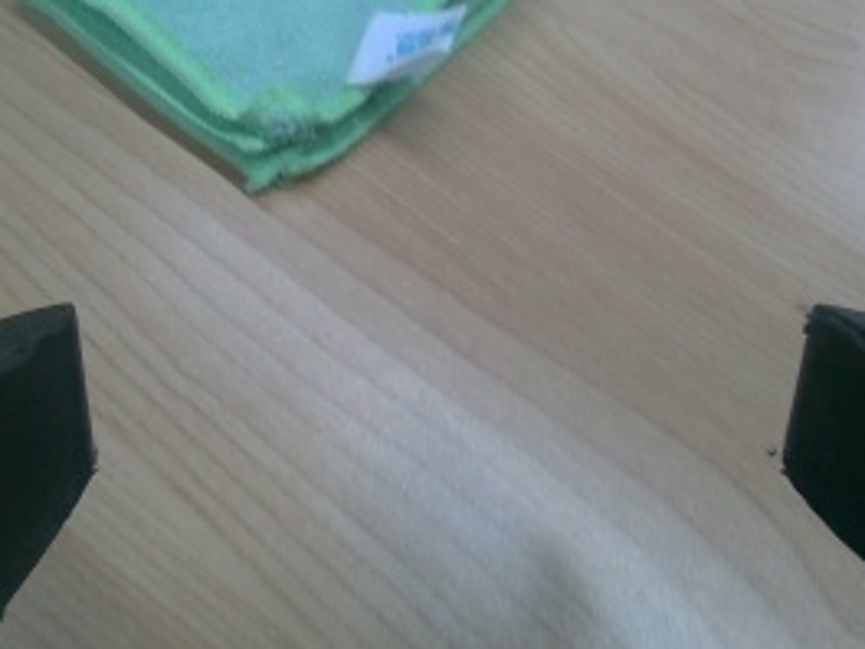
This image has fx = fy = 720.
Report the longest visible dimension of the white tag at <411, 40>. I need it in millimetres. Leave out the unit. 25
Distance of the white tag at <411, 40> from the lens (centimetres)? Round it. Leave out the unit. 19
